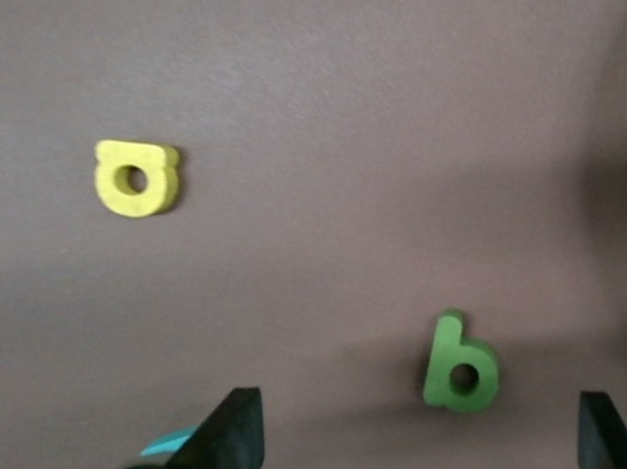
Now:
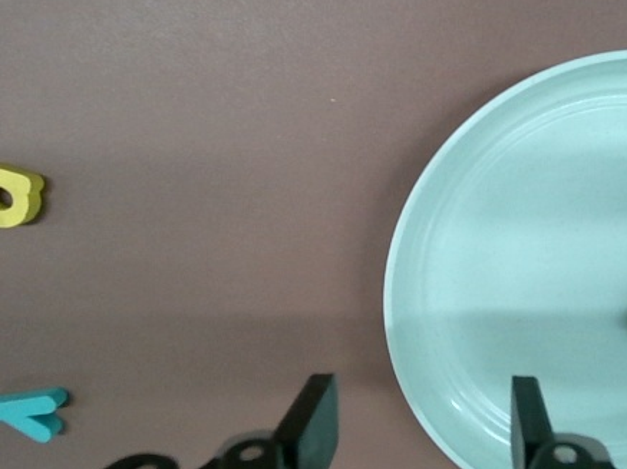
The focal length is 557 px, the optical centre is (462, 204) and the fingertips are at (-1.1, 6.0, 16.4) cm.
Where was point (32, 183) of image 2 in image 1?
[166, 154]
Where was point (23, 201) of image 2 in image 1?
[160, 178]
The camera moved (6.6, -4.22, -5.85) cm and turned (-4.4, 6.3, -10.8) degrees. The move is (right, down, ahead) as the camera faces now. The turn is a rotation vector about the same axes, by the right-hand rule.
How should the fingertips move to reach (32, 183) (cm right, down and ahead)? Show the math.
Same point in image 1: (166, 154)
Lens distortion: small
Corrected for the turn = (166, 154) rotated by (4.4, -6.3, 10.8) degrees = (98, 40)
Parallax in y = 40 − 183 = -143 px
Pixels from centre = 40 − 204 = -164 px
Depth = (focal length × move down − pixels from centre × move ahead) / parallax = (557 × (-4.22) − (-164) × (-5.85)) / (-143) = (-2350.54 − 959.4) / (-143) = -3309.94 / (-143) = 23.1 cm
Right of the camera ≈ -18.1 cm
Down from the camera ≈ -0.9 cm
Offset = (right, down, depth) − fingertips = (-18.1, -0.9, 23.1) − (-1.1, 6.0, 16.4) = (-17.0, -6.9, 6.7) cm
Between the fingers? no
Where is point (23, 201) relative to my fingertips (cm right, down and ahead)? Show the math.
Same point in image 1: (160, 178)
Lens distortion: small
Corrected for the turn = (160, 178) rotated by (4.4, -6.3, 10.8) degrees = (87, 65)
Parallax in y = 65 − 201 = -136 px
Pixels from centre = 65 − 204 = -139 px
Depth = (focal length × move down − pixels from centre × move ahead) / parallax = (557 × (-4.22) − (-139) × (-5.85)) / (-136) = (-2350.54 − 813.15) / (-136) = -3163.69 / (-136) = 23.3 cm
Right of the camera ≈ -18.6 cm
Down from the camera ≈ -0.1 cm
Offset = (right, down, depth) − fingertips = (-18.6, -0.1, 23.3) − (-1.1, 6.0, 16.4) = (-17.5, -6.1, 6.9) cm
Between the fingers? no
